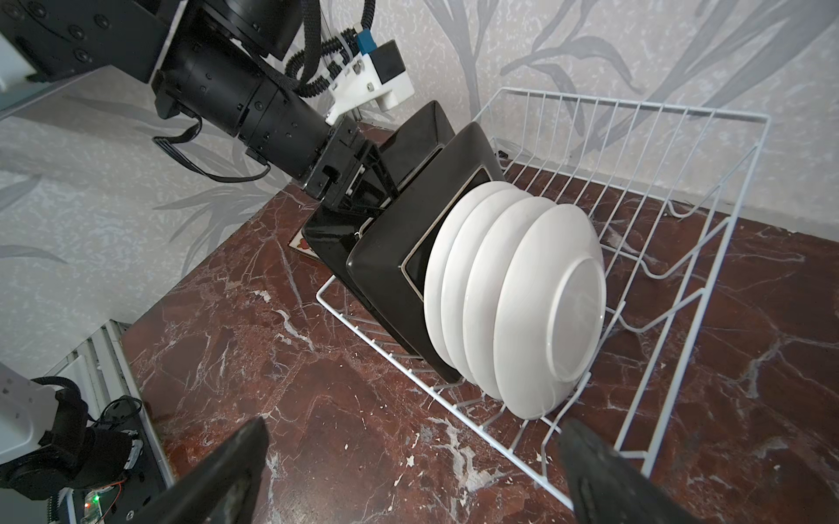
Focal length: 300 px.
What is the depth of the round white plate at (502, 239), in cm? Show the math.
Actual size ≈ 15.8 cm
Edges: (473, 377), (523, 200)
Size in the image = √((523 − 473)² + (377 − 200)²) = 184 px
Depth = focal length × actual size / size in the image = 300 × 15.8 / 184 = 25.8 cm
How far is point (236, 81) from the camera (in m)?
0.209
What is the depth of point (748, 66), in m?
0.336
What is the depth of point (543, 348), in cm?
24.6
